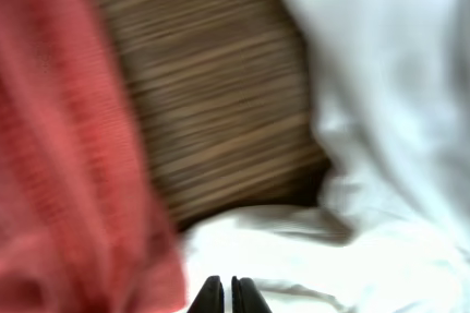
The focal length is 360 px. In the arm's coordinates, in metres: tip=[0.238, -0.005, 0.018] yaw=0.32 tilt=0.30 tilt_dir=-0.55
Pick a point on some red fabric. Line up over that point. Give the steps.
Red fabric: at (32, 230)
Spot straight below the gripper: (218, 216)
Gap right in the image ≈ -0.053 m
Gap up in the image ≈ 0.010 m (measured parallel to the ground, though from here the point appears below the landing spot)
Image right, in the arm's axes = (cos(yaw), sin(yaw)) = (cos(0.32), sin(0.32)) = (0.949, 0.315)
Image up, in the arm's axes = (-sin(yaw), cos(yaw)) = (-0.315, 0.949)
Move = gap right × image right + gap up × image up = -0.053 × (0.949, 0.315) + 0.010 × (-0.315, 0.949) = (-0.053, -0.007) m
Goal = tip + move = (0.238, -0.005) + (-0.053, -0.007) = (0.185, -0.012) m
Distance to move = √((-0.053)² + (-0.007)²) = 0.053 m
Lined up before moving (within 0.02 m)? 0.053 ≥ 0.02, so no
